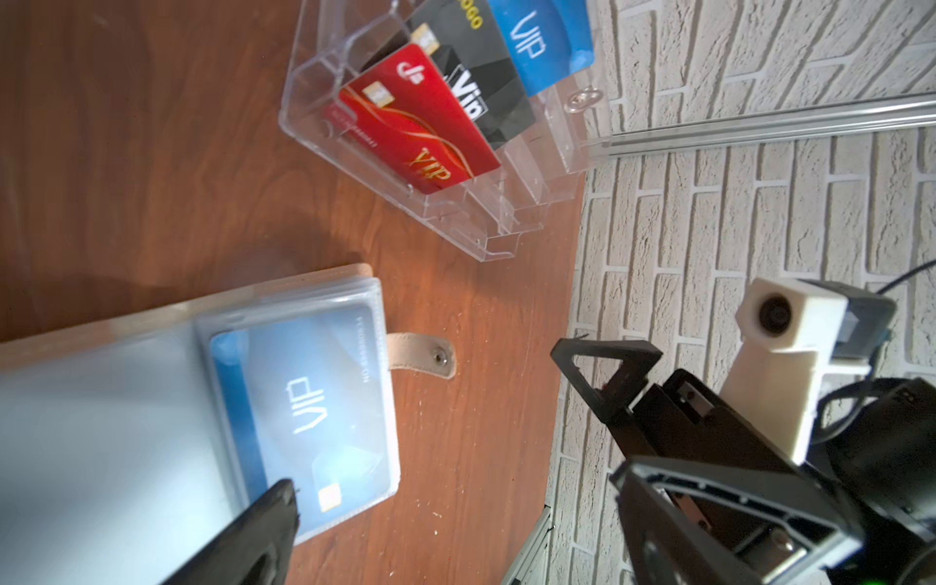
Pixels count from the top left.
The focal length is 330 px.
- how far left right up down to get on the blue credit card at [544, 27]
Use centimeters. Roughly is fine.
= right by 4; up by 12
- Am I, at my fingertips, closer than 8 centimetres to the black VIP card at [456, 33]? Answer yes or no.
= no
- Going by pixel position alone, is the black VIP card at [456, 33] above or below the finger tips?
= above
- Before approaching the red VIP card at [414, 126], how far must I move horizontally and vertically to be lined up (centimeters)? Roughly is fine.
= left by 2; up by 9
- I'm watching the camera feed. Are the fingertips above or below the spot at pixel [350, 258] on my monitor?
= below
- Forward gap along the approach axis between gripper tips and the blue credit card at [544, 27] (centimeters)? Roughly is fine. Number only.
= 12
